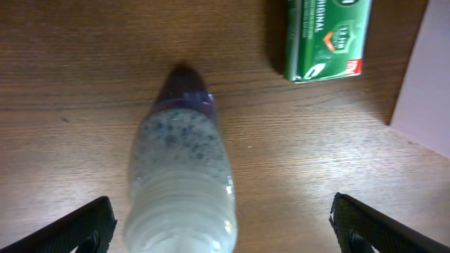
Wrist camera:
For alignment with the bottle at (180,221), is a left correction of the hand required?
Yes.
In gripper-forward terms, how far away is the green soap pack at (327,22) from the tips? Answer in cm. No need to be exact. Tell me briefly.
About 10 cm.
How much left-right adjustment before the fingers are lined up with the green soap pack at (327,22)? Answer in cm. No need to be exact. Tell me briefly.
7 cm right, roughly.
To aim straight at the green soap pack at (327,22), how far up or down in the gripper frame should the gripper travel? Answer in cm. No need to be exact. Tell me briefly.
Looks like 7 cm up.
